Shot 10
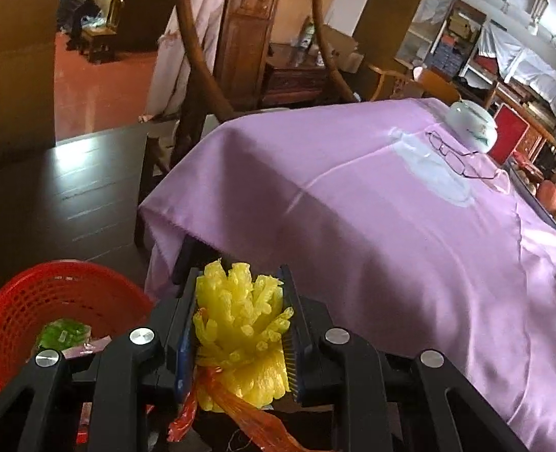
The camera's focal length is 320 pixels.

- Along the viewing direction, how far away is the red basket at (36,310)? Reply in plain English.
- The distance between the lens and the red basket at (36,310) is 29 cm.
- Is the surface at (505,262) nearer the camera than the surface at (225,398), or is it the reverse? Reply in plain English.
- Depth-wise, of the surface at (505,262) and the surface at (225,398), the nearer is the surface at (225,398).
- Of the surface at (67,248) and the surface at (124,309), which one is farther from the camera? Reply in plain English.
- Measured from the camera, the farther of the surface at (124,309) and the surface at (67,248) is the surface at (67,248).
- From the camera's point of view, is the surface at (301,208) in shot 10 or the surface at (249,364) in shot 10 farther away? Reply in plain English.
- Between the surface at (249,364) in shot 10 and the surface at (301,208) in shot 10, the one lying at greater depth is the surface at (301,208) in shot 10.
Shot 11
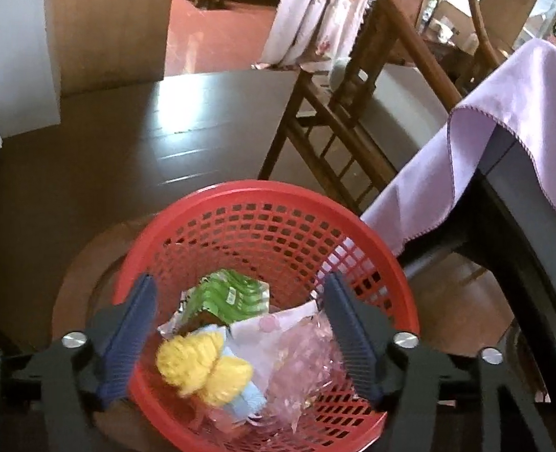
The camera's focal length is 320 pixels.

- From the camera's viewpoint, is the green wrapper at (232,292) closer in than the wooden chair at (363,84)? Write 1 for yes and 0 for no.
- 1
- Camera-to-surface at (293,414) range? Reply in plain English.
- The picture puts the surface at (293,414) at a depth of 21 cm.
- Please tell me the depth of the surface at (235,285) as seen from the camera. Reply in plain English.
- In this image, the depth of the surface at (235,285) is roughly 28 cm.
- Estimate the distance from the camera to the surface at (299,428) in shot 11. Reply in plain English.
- The scene depth at the surface at (299,428) in shot 11 is 20 cm.
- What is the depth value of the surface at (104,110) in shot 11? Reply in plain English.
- The camera sees the surface at (104,110) in shot 11 at a depth of 101 cm.
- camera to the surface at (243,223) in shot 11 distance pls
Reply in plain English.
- From the lens, the surface at (243,223) in shot 11 is about 26 cm away.
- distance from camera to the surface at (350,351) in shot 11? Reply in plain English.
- The picture puts the surface at (350,351) in shot 11 at a depth of 9 cm.
